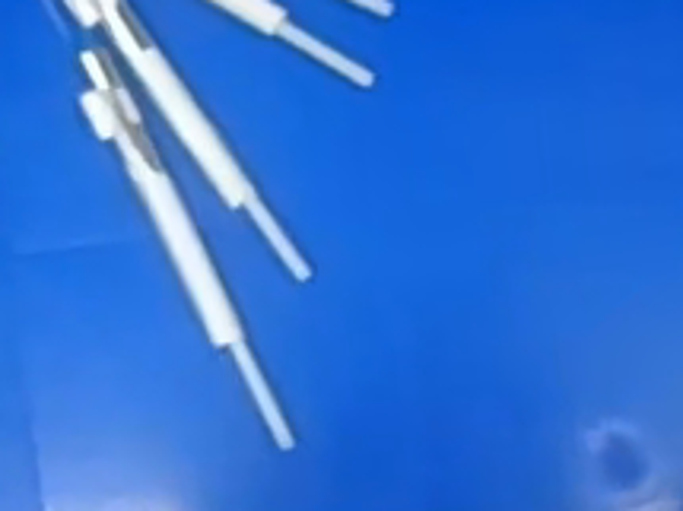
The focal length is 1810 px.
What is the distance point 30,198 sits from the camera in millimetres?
299

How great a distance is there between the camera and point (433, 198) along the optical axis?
0.30 metres

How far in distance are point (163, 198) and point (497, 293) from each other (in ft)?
0.19

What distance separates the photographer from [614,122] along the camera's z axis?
0.31 m

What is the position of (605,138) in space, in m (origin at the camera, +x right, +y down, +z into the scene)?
(0.043, -0.020, 0.307)

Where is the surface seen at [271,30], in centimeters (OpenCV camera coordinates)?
(-1.1, -3.7, 29.5)

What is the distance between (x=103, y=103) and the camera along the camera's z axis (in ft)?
0.95

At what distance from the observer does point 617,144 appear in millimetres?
307

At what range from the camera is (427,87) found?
30.0cm

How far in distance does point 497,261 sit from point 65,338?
0.07 meters

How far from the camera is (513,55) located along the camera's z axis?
302 millimetres

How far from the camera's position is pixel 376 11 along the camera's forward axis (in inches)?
11.69

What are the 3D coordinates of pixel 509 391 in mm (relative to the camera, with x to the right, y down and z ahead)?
(28, 23, 307)

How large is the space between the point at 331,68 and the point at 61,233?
0.05 meters

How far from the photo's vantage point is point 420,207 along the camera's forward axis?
0.30m
